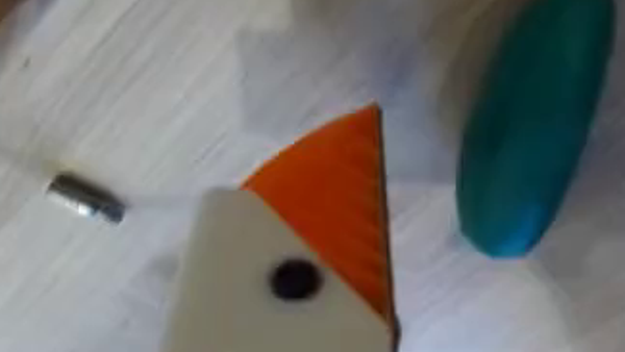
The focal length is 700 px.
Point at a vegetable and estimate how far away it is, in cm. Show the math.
Position in the image: (535, 114)
Edges: (480, 90), (590, 130)
Apparent span = sqrt((590 - 480)^2 + (130 - 90)^2) = 117 px
Physical span ≈ 3.1 cm
Depth = focal length * physical span / apparent span = 700 * 3.1 / 117 = 18.5 cm
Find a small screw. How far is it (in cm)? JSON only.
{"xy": [85, 200], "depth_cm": 22.7}
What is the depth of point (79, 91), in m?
0.209
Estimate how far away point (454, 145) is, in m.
0.218
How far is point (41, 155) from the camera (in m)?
0.221
